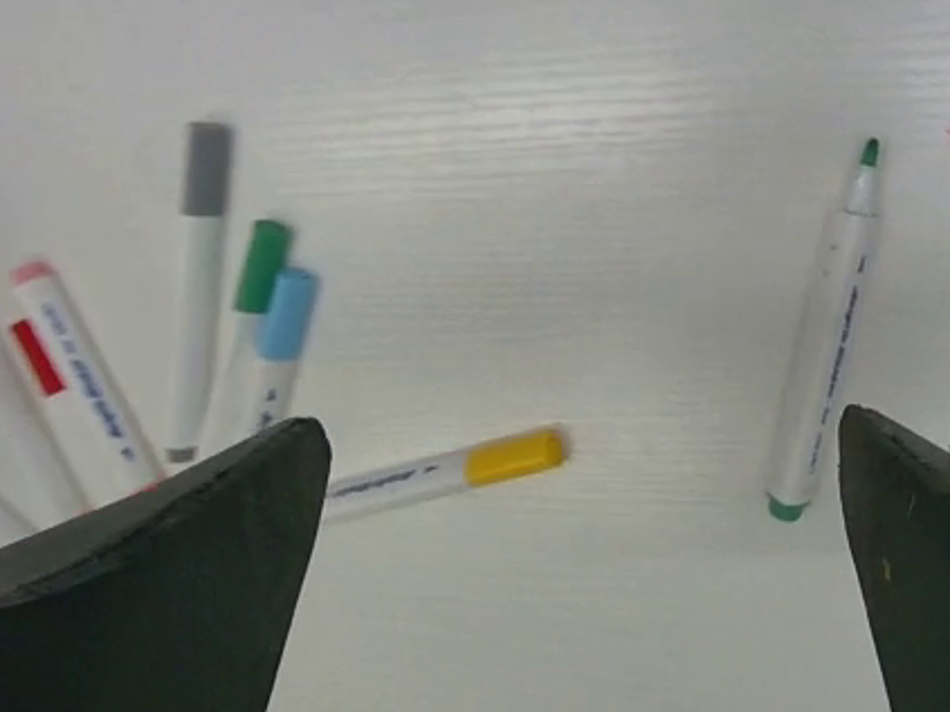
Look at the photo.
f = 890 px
In the pointing direction, the distance still to close between the jaws and the white pen at column 814, row 396 is 0.07 meters.
Measured at the fingertips, my distance to the green cap at column 270, row 245 is 0.19 meters.
With the gripper as reference, the white pen at column 814, row 396 sits to the right.
